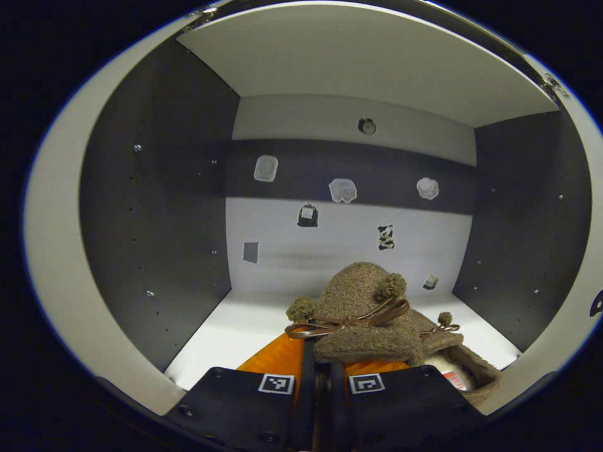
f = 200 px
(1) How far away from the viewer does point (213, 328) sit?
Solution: ~24.8 cm
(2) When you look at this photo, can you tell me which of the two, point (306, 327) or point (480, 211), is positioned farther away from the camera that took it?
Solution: point (480, 211)
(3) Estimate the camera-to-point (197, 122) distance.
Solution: ~20.6 cm
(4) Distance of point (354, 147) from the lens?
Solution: ~32.1 cm
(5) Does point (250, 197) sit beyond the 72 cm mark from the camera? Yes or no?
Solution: no
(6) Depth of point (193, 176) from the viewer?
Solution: ~23.2 cm
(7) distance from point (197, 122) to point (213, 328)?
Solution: ~33.0 cm
